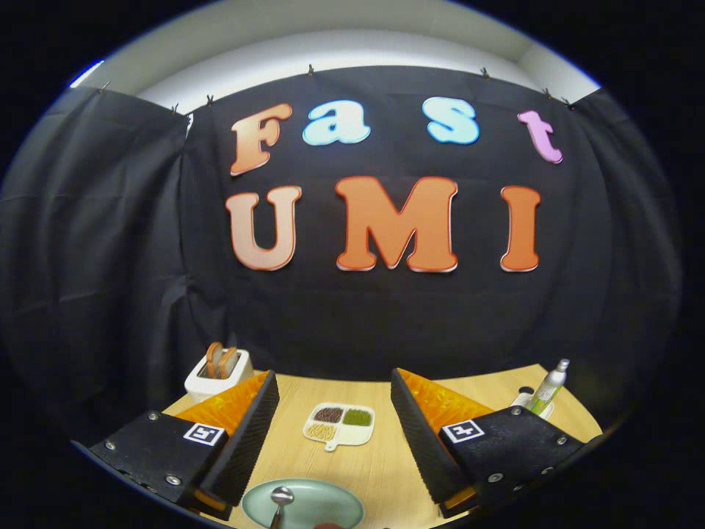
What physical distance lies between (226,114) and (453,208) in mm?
974

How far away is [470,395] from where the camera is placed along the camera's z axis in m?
0.55

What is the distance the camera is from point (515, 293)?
64.8 cm

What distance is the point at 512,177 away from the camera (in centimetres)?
58.7

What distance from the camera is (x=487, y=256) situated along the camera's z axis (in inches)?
25.57

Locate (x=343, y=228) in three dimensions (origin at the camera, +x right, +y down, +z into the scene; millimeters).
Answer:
(-27, -123, 719)

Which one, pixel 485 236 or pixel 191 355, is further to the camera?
pixel 191 355

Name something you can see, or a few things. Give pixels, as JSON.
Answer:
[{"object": "round pale green plate", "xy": [329, 507]}, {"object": "silver cap", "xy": [563, 364]}, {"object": "pale wooden worktop", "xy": [374, 463]}, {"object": "shiny metal spoon", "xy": [281, 500]}]

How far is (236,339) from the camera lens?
895mm

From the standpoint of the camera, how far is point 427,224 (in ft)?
2.19

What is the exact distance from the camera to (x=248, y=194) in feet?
2.48

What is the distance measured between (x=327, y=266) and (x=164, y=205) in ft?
2.37

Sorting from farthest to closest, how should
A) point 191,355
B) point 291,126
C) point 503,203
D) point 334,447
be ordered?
point 191,355
point 291,126
point 503,203
point 334,447

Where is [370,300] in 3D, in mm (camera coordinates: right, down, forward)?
(57, 130, 742)

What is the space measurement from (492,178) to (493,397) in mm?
745

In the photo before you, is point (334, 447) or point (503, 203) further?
point (503, 203)

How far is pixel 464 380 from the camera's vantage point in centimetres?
63.3

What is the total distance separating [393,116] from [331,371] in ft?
3.42
